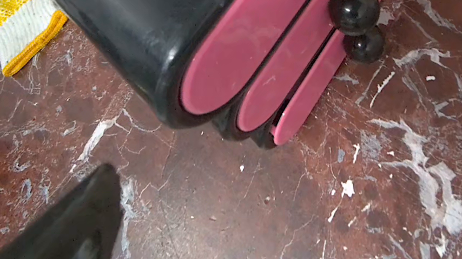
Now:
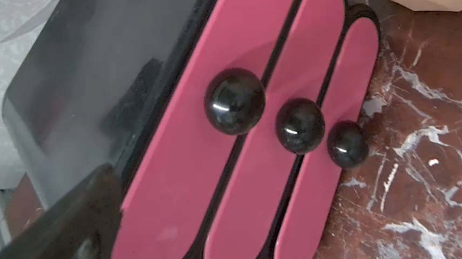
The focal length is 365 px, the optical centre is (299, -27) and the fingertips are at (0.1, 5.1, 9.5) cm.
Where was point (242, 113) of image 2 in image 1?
out of view
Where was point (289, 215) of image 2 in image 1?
[302, 88]
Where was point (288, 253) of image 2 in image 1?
[287, 122]
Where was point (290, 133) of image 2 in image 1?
[348, 12]
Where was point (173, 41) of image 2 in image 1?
out of view
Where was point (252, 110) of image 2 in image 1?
out of view
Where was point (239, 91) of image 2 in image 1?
out of view
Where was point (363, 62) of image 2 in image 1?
out of view
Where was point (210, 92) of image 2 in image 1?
out of view
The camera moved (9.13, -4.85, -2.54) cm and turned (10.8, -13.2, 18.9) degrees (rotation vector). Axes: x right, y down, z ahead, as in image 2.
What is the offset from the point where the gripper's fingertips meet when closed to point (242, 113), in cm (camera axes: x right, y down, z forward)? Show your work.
Same point in image 1: out of view, so can't triangulate
Depth by eye ≈ 17.8 cm
Right of the camera ≈ -2.8 cm
Down from the camera ≈ 6.4 cm
Offset = (right, down, depth) - fingertips = (-2.8, 6.4, 17.8) - (0.1, 5.1, 9.5) = (-2.9, 1.3, 8.3) cm
Between the fingers? no
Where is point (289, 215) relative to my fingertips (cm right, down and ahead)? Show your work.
Same point in image 1: (302, 88)
Lens distortion: small
Without the rotation = (302, 88) rotated by (-10.8, 13.2, -18.9) degrees = (445, 152)
Disparity in x = 445 - 289 = 156 px
Pixels from centre = 445 - 299 = 146 px
Depth = (focal length * move right - pixels from centre * move ahead) / disparity = (365 * 9.13 - 146 * (-2.54)) / 156 = (3332.45 - (-370.84)) / 156 = 3703.29 / 156 = 23.7 cm
Right of the camera ≈ -0.6 cm
Down from the camera ≈ 14.6 cm
Offset = (right, down, depth) - fingertips = (-0.6, 14.6, 23.7) - (0.1, 5.1, 9.5) = (-0.7, 9.5, 14.2) cm
Between the fingers? no
